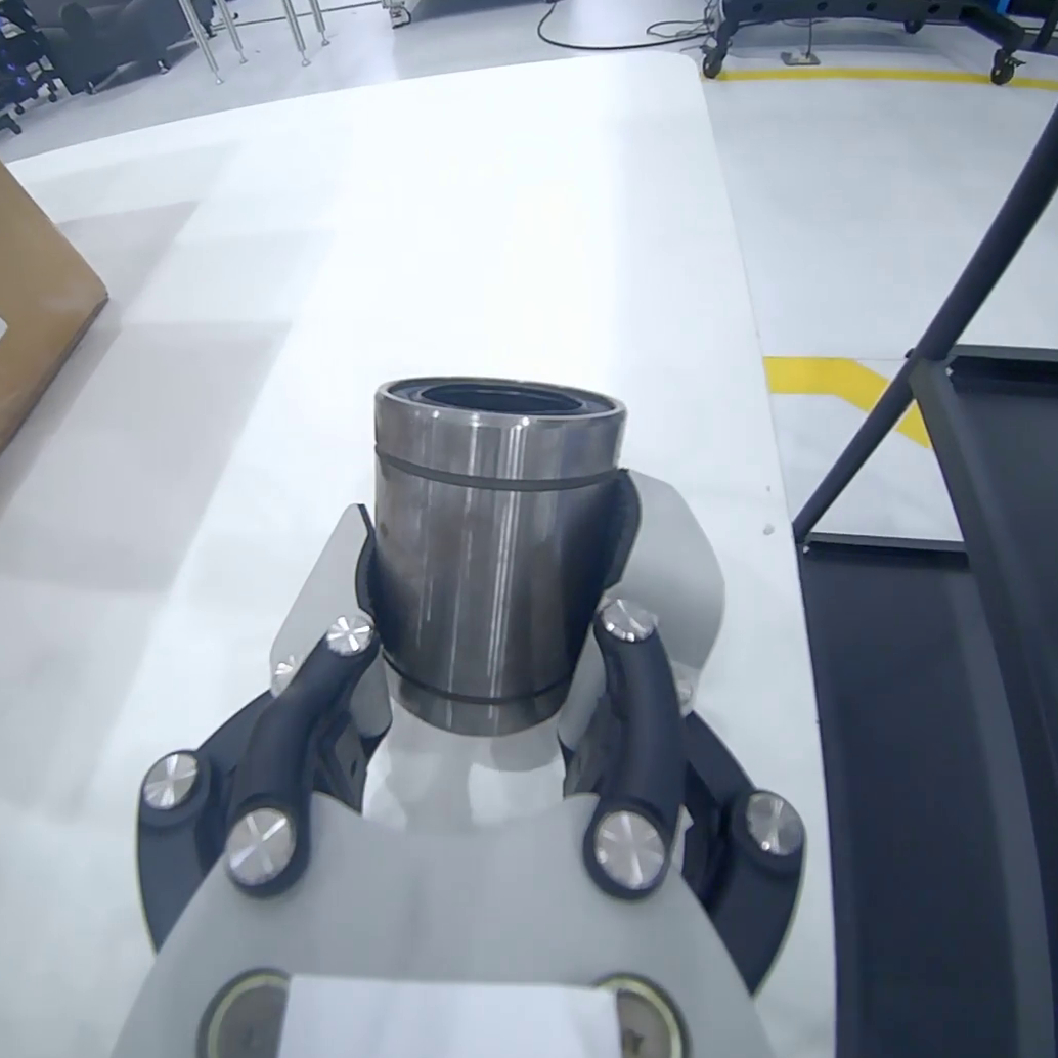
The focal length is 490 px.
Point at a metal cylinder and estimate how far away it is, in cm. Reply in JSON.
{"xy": [495, 479], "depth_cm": 8.6}
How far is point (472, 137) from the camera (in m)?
0.308
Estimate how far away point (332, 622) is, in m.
0.092
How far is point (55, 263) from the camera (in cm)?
25.6
